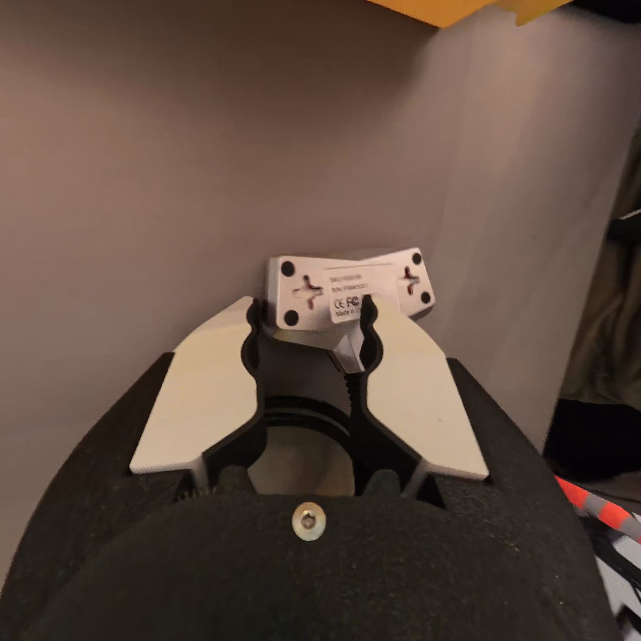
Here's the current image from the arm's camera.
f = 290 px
Tell me how far it is between point x=415, y=211 and the silver plug housing at pixel x=346, y=356. Answer: 9.8 cm.
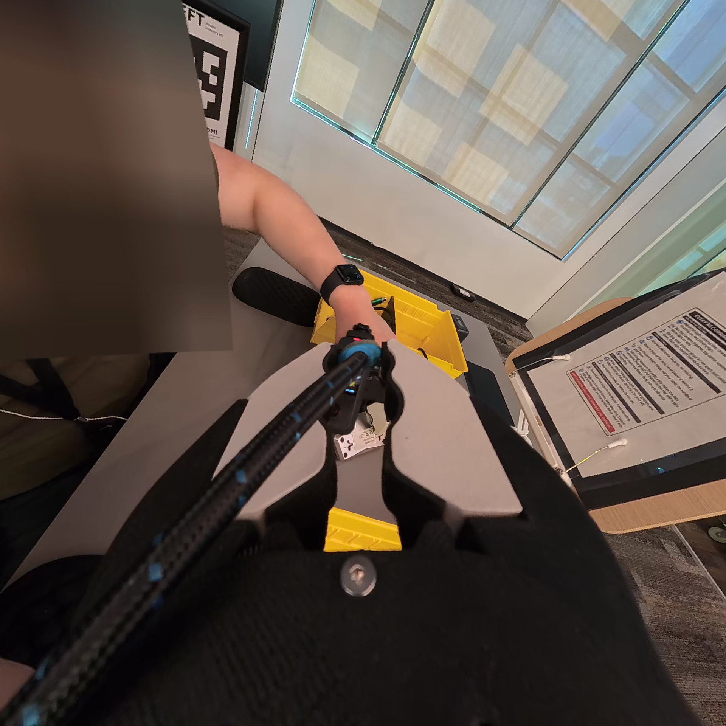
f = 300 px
Tell me how far it is between the switch at pixel x=355, y=442 and the yellow bin at pixel x=424, y=334. Answer: 39.5 cm.
